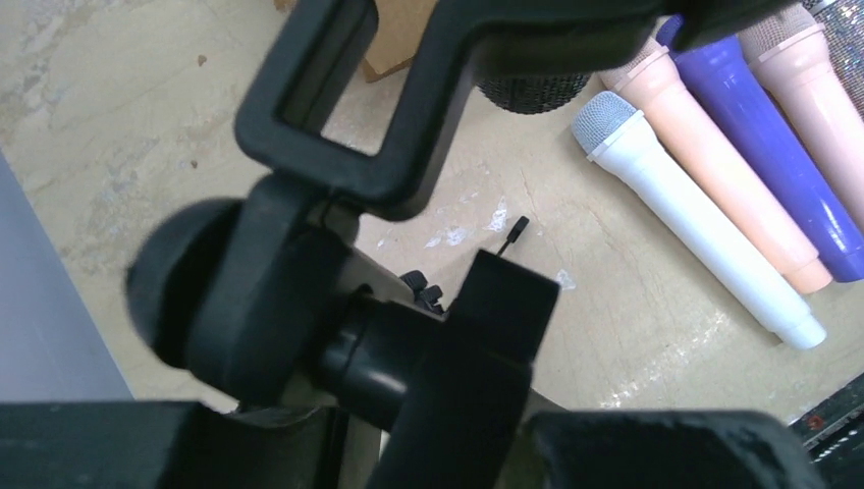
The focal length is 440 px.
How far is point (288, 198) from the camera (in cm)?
6.9
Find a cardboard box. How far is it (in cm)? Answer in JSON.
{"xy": [382, 61], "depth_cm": 27.4}
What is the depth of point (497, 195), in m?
0.356
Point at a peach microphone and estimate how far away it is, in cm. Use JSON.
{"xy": [646, 82], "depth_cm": 31.7}
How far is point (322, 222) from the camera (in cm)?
7.0
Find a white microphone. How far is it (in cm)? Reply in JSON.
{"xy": [613, 131], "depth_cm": 31.0}
